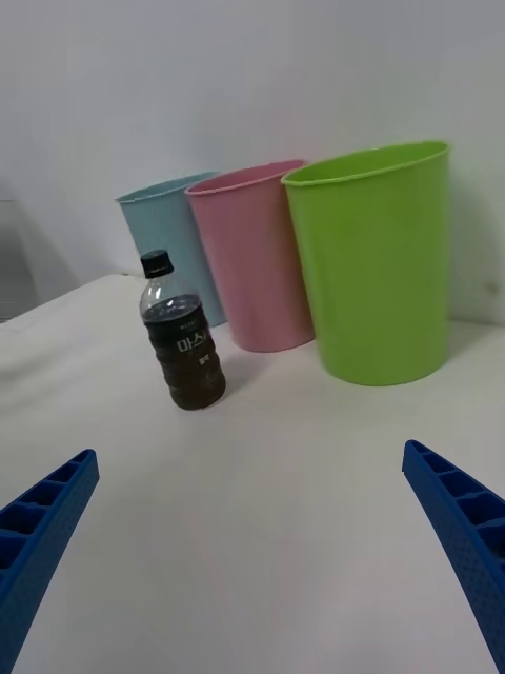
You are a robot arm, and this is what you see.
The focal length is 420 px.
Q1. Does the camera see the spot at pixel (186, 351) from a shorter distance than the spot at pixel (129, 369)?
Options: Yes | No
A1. Yes

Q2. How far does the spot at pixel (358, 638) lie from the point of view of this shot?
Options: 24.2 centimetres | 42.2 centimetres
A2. 24.2 centimetres

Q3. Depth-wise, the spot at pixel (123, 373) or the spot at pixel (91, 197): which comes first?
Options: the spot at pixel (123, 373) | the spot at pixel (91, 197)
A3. the spot at pixel (123, 373)

